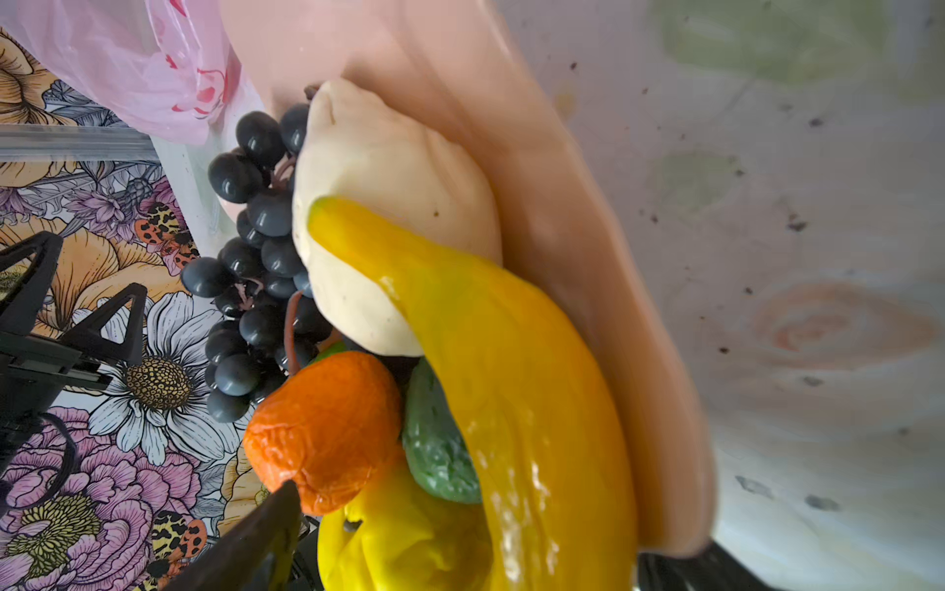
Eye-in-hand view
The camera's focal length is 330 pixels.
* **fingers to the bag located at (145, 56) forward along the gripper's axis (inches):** 11
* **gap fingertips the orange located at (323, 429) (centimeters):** 4
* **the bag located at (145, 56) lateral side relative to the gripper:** left
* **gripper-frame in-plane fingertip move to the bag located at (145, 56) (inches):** 11 to the left; 6 up
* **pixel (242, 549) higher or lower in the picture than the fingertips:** lower
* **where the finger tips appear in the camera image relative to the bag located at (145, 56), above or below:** below
